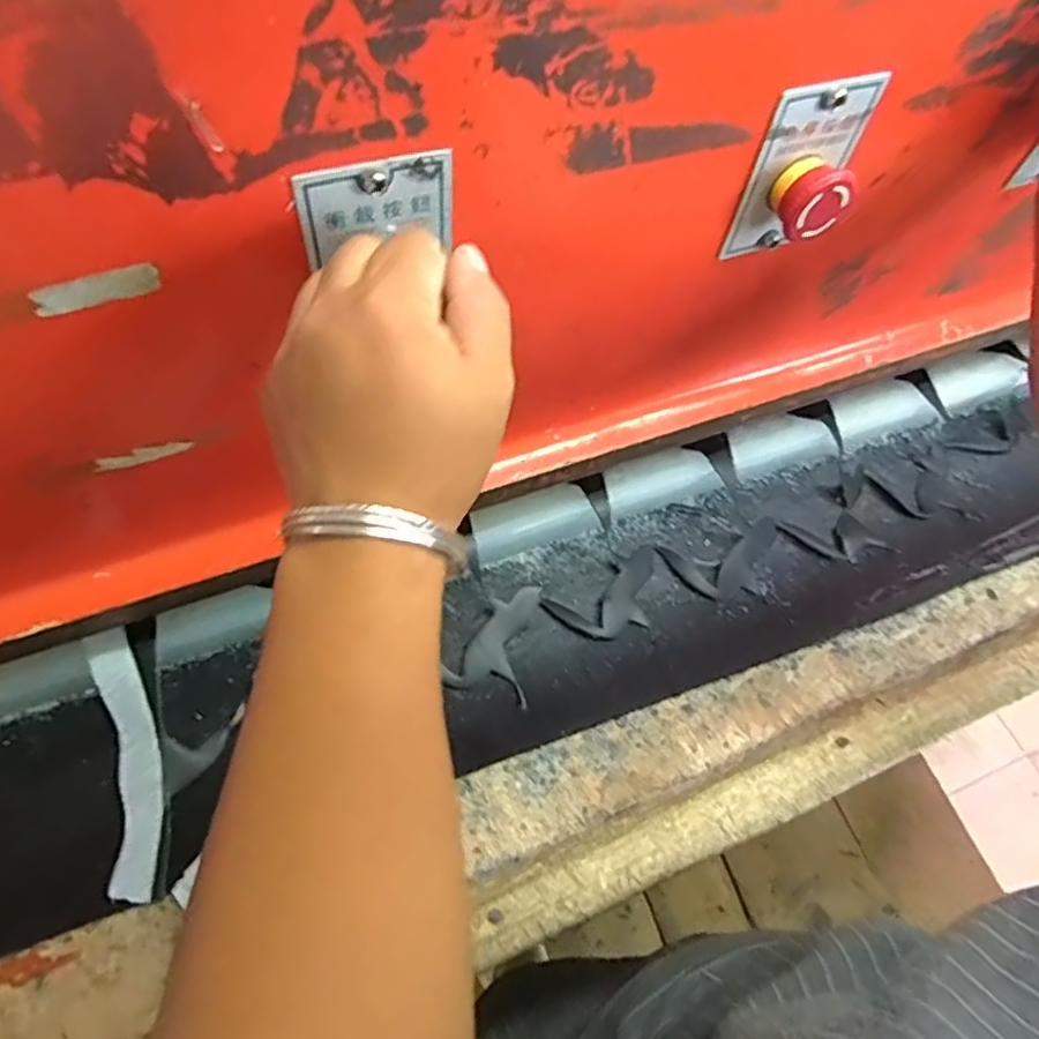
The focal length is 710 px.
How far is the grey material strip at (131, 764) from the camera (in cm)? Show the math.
Opposite edges: (114, 628), (144, 904)
True span ≈ 16.2 cm
Span in the image = sqrt((144 - 114)^2 + (904 - 628)^2) = 278 px
Distance from the camera = focal length * true span / span in the image = 710 * 16.2 / 278 = 41.4 cm
